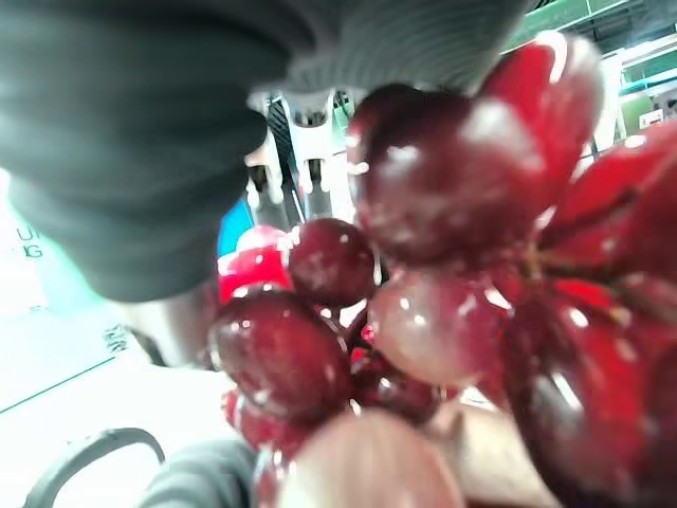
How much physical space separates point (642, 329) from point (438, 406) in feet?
0.183

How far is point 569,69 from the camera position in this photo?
86 mm

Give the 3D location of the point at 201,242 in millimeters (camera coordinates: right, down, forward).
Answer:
(-28, -6, 77)

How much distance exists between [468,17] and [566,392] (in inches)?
3.12

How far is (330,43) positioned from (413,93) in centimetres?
2.7

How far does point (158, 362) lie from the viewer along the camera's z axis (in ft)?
0.318

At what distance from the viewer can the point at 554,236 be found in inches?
3.34

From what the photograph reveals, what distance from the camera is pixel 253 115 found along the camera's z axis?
6.2 cm

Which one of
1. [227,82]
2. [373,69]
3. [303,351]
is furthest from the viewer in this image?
[303,351]

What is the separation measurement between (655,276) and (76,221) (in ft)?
0.375

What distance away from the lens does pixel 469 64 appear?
0.247 ft

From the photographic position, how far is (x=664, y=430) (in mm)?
61

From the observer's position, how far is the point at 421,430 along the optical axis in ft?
0.332

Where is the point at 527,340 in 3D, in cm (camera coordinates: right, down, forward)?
(5.1, 1.8, 8.3)

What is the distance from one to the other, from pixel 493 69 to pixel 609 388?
0.257 ft

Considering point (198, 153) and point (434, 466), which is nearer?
point (198, 153)

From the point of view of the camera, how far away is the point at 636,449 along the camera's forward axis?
0.064m

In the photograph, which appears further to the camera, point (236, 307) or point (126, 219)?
point (236, 307)

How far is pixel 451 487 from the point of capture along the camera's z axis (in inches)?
3.45

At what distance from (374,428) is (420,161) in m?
0.072

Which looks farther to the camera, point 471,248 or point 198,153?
point 471,248

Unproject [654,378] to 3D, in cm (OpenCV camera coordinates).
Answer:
(6.5, 2.1, 6.4)

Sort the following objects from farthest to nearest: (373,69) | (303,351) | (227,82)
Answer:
(303,351), (373,69), (227,82)
